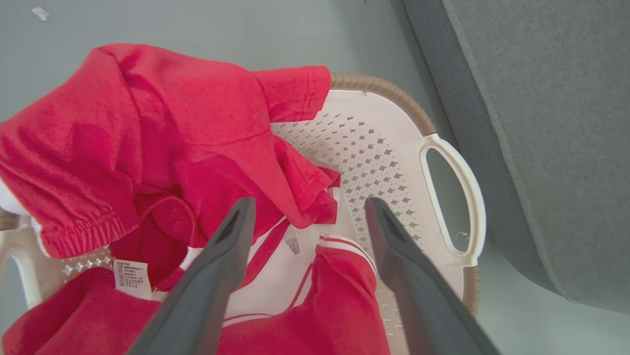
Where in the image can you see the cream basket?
453,196

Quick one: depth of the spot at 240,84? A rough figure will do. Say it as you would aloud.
seventeen centimetres

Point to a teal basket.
not visible

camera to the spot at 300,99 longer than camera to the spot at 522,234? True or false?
false

